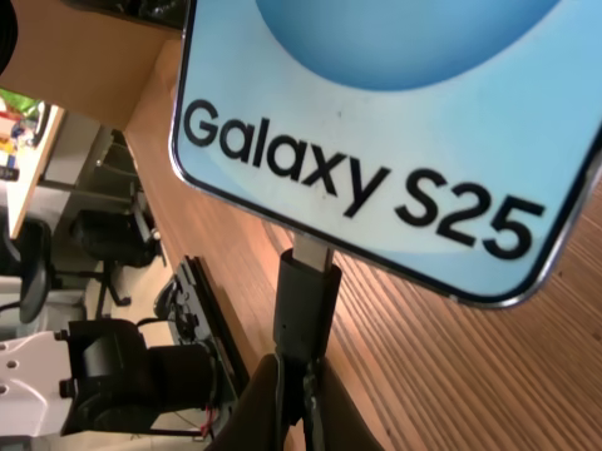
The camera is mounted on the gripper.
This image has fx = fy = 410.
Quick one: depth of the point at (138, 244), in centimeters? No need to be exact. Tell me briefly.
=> From the viewpoint of this photo, the point at (138, 244) is 222 cm away.
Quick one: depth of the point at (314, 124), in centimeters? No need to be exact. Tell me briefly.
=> From the viewpoint of this photo, the point at (314, 124) is 7 cm away.
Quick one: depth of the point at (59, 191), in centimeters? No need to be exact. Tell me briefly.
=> From the viewpoint of this photo, the point at (59, 191) is 219 cm away.
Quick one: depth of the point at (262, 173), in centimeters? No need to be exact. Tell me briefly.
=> From the viewpoint of this photo, the point at (262, 173) is 7 cm away.
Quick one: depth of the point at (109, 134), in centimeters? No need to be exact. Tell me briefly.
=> From the viewpoint of this photo, the point at (109, 134) is 218 cm away.
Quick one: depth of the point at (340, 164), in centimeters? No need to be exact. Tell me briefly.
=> From the viewpoint of this photo, the point at (340, 164) is 6 cm away.
